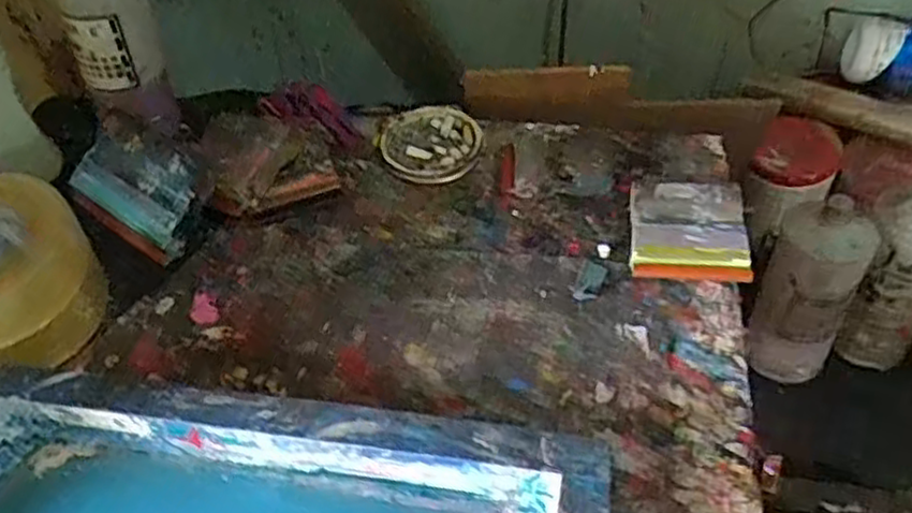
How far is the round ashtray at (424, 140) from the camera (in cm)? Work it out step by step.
Opposite edges: (377, 146), (483, 146)
Real size ≈ 10.6 cm
Size in pixels = 483 − 377 = 106 px
Focal length ≈ 750 px
Distance = focal length × real size / size in pixels = 750 × 10.6 / 106 = 75.0 cm
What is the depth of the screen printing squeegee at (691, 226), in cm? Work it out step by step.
Opposite edges: (630, 237), (748, 237)
Real size ≈ 9.7 cm
Size in pixels = 748 − 630 = 118 px
Distance = focal length × real size / size in pixels = 750 × 9.7 / 118 = 61.7 cm
